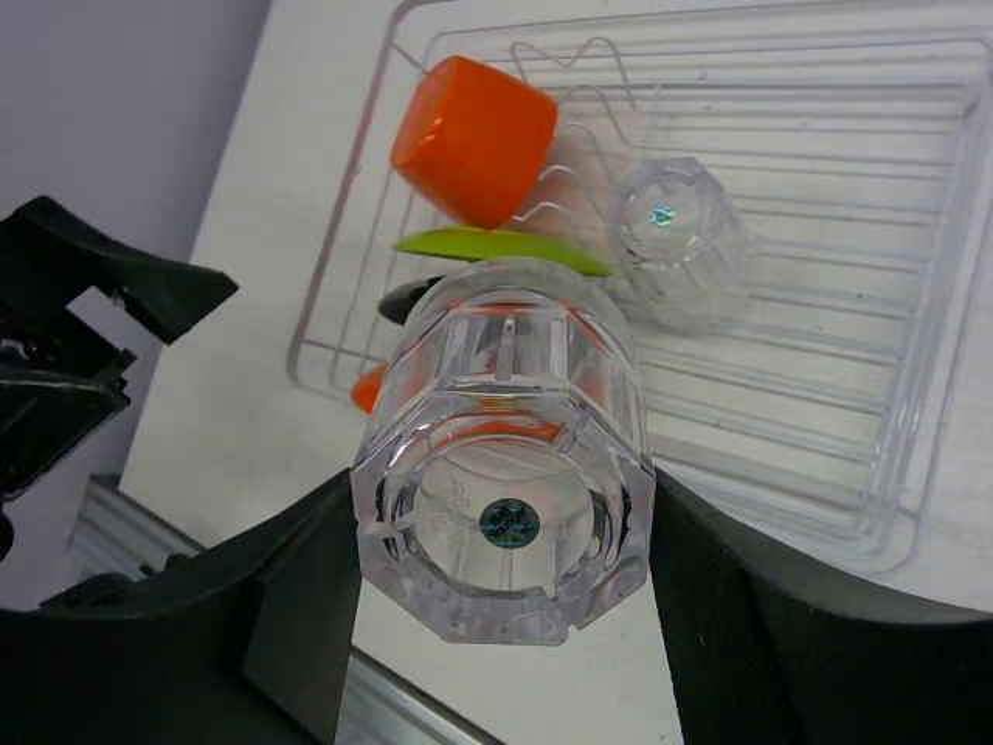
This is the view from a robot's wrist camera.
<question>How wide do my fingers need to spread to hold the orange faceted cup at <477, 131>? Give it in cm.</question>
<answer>10.4 cm, roughly.</answer>
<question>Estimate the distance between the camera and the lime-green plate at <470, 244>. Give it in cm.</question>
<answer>The lime-green plate at <470, 244> sits about 35.8 cm away.</answer>
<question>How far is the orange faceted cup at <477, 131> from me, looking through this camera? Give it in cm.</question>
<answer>39.5 cm, roughly.</answer>
